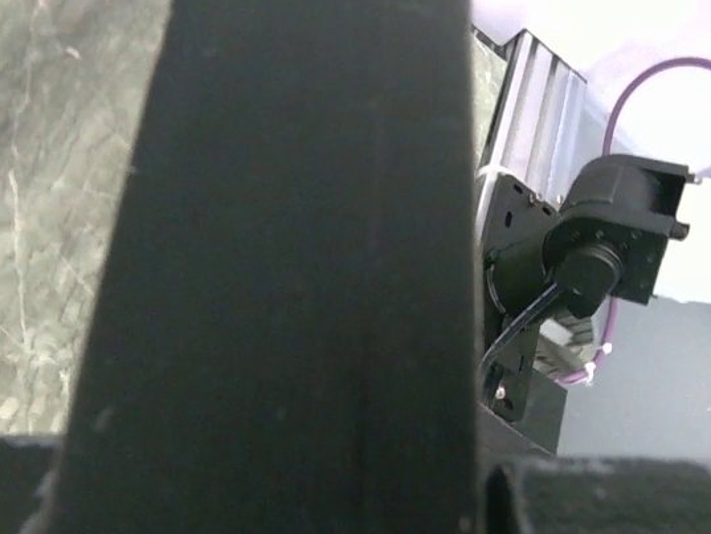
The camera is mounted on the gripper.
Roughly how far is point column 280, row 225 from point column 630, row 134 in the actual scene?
Just about 658 mm.
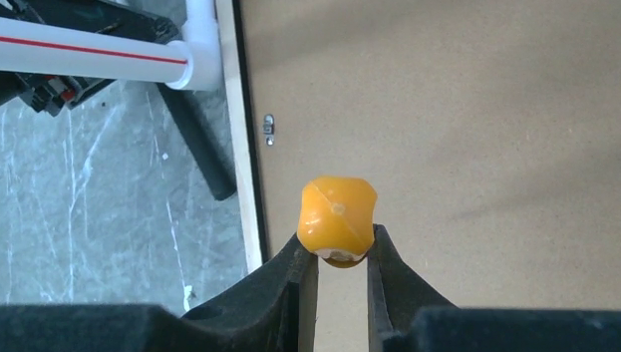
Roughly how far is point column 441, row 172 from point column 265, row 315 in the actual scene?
Just about 207 mm.
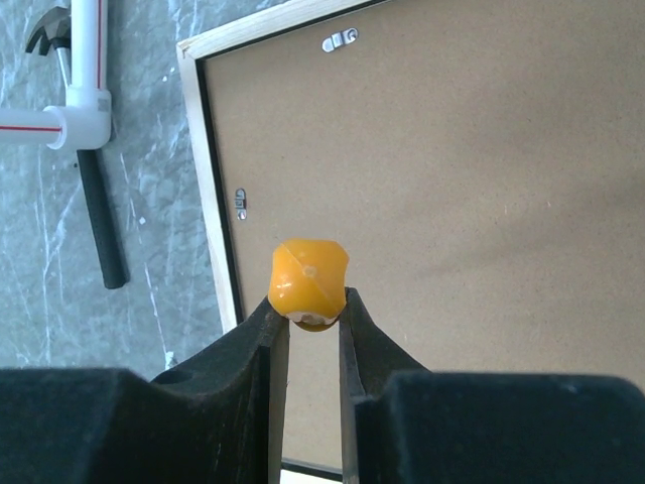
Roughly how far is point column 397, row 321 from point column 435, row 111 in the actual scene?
Just about 128 mm.
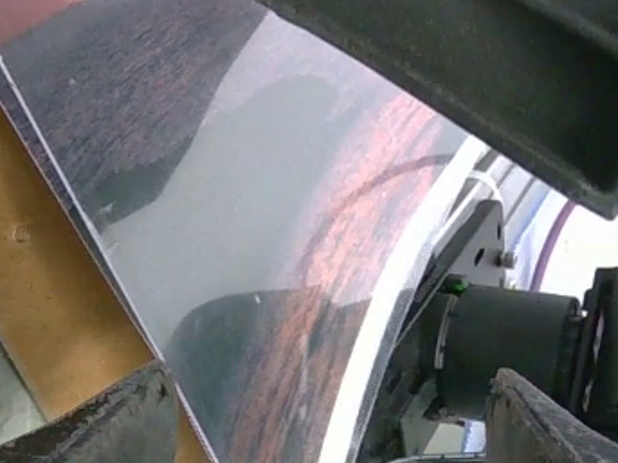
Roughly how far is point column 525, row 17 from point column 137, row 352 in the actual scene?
Just about 118 mm.
